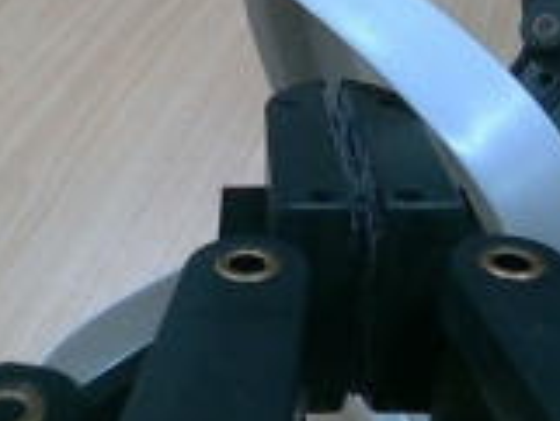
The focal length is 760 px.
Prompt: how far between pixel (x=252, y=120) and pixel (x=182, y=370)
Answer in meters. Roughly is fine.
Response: Around 0.28 meters.

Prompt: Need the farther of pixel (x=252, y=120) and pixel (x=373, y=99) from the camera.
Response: Pixel (x=252, y=120).

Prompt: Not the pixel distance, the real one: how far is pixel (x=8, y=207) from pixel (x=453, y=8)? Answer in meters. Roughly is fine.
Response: Around 0.23 meters.

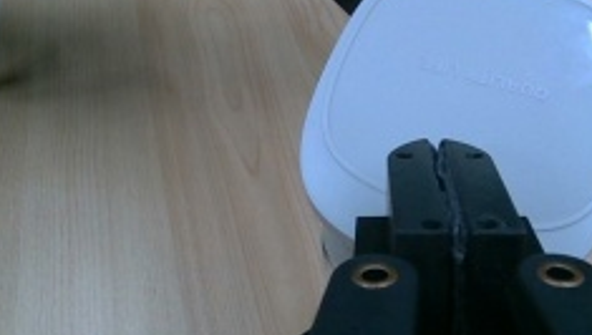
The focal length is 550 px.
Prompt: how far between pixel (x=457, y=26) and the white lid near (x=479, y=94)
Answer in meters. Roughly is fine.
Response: Around 0.02 meters.

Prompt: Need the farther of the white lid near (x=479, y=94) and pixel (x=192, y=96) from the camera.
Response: Pixel (x=192, y=96).

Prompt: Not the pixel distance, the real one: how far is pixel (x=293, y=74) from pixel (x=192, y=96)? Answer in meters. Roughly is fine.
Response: Around 0.06 meters.

